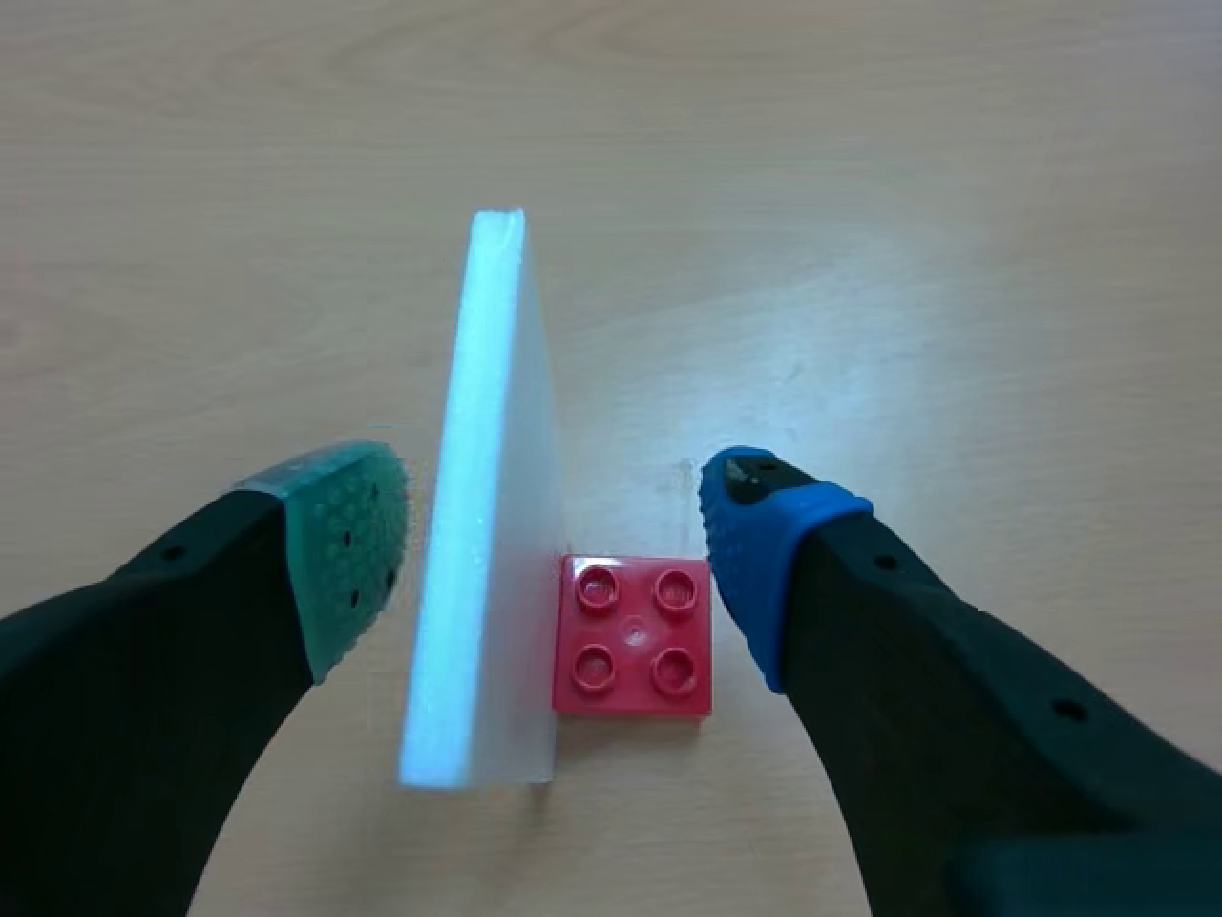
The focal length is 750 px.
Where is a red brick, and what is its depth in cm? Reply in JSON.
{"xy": [634, 637], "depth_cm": 16.2}
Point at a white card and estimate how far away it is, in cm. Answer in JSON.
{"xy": [480, 518], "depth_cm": 8.3}
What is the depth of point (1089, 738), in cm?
6.8
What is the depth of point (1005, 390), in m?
0.21
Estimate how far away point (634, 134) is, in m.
0.25
